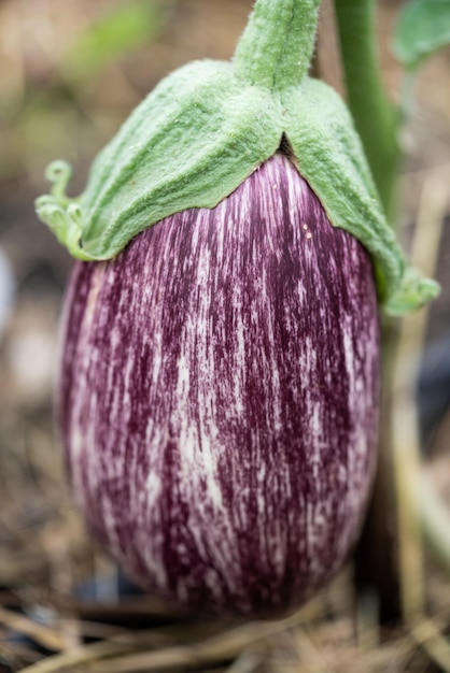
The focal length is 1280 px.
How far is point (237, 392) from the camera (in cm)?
33.5
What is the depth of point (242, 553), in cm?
35.4
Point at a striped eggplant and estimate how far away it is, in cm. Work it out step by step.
Position in the image: (225, 396)
Edges: (209, 609), (264, 163)
Apparent size = sqrt((264 - 209)^2 + (609 - 163)^2) = 449 px
True size: about 12.0 cm
Distance from the camera = focal length * true size / apparent size = 1280 * 12.0 / 449 = 34.2 cm
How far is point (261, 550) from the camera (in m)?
0.35
